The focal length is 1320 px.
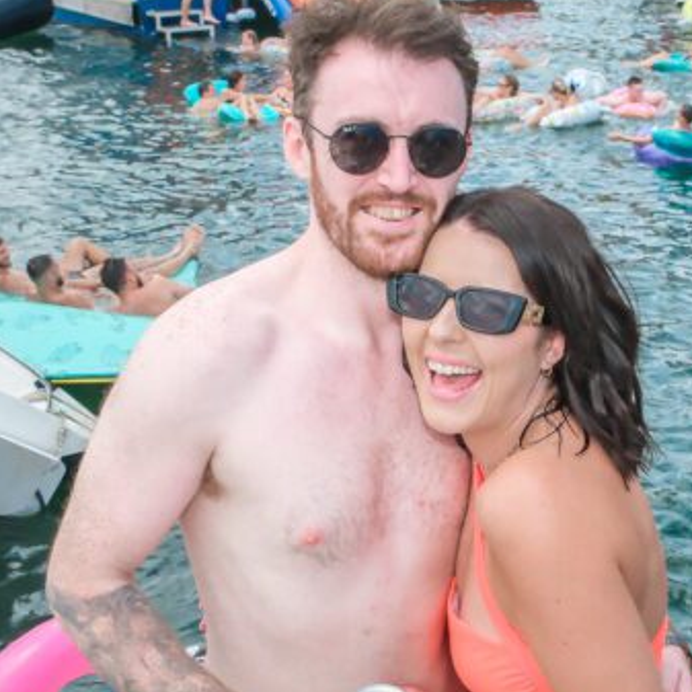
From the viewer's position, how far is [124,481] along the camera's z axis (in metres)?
2.17

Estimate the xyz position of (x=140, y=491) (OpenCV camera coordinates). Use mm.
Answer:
(-337, 240, 2175)

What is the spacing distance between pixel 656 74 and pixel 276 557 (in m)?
18.6

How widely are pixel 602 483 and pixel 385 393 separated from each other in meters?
0.46

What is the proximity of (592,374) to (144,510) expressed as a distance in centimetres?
77

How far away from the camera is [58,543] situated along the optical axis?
2288mm

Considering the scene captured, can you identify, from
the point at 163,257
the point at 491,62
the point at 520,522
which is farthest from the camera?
the point at 491,62

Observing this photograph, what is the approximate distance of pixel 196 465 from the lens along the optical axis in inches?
86.2

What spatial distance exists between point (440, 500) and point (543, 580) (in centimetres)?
40

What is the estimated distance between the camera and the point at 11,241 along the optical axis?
13.3 meters

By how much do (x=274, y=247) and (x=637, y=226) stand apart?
3698 mm

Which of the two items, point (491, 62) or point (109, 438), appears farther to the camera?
point (491, 62)

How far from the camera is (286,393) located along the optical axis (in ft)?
7.35

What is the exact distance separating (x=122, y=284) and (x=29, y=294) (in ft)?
3.05

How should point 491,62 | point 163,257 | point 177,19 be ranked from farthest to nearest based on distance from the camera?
1. point 177,19
2. point 491,62
3. point 163,257

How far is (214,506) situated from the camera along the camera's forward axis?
2.25m

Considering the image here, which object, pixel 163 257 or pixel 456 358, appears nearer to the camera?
pixel 456 358

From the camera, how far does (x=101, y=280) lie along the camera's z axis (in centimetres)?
1078

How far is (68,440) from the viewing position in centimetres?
761

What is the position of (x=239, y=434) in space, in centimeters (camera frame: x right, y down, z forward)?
(-18, 15, 221)

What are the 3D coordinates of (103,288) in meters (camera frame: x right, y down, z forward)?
(-2.00, -0.47, 11.03)

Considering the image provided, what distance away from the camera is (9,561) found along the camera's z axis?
7.38 meters
